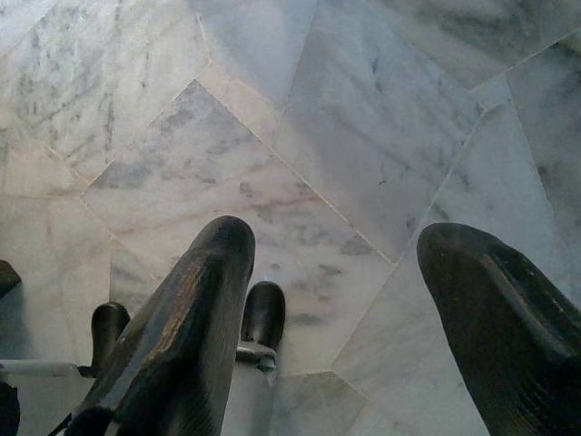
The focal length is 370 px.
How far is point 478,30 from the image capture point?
0.662 metres

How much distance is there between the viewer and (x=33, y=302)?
26.39 inches

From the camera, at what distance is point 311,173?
0.661 m

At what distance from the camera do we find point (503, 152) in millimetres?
648

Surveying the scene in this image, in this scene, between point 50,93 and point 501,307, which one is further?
point 50,93

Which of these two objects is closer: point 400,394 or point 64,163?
point 400,394

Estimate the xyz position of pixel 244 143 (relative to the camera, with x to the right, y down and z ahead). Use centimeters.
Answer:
(-8.3, -13.1, 67.0)

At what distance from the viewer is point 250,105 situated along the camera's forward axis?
67.3cm

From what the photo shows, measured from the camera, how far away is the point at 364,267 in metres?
0.644

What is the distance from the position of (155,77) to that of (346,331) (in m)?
0.581

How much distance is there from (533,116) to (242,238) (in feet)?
2.418

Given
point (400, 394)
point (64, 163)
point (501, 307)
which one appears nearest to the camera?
point (501, 307)

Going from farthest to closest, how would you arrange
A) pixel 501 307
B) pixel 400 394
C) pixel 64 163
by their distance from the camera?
pixel 64 163, pixel 400 394, pixel 501 307

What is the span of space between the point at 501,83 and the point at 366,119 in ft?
0.821

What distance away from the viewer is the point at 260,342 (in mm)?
581

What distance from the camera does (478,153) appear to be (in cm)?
65.0

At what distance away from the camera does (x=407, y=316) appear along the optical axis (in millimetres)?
634

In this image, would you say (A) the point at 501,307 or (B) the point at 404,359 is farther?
(B) the point at 404,359

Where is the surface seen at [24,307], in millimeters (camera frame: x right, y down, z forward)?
(-487, 170, 671)

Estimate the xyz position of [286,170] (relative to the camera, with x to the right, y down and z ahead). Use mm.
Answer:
(-7, -80, 663)

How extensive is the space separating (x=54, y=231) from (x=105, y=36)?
382 mm

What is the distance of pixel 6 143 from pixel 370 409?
832 mm

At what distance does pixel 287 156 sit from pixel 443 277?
0.590 meters
